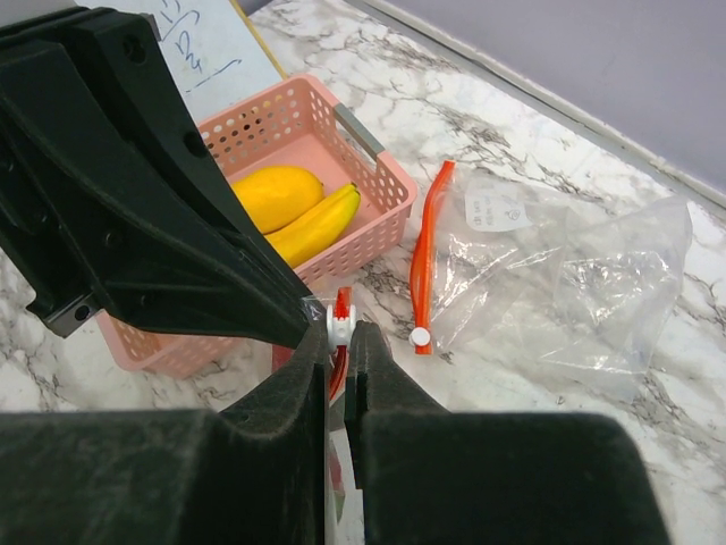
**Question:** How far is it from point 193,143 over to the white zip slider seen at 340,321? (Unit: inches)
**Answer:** 3.2

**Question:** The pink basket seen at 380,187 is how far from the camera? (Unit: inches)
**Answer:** 18.2

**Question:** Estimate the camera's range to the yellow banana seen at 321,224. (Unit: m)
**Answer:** 0.418

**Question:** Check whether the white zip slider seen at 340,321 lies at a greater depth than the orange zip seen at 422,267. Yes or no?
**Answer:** no

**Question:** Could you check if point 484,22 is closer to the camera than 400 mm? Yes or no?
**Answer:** no

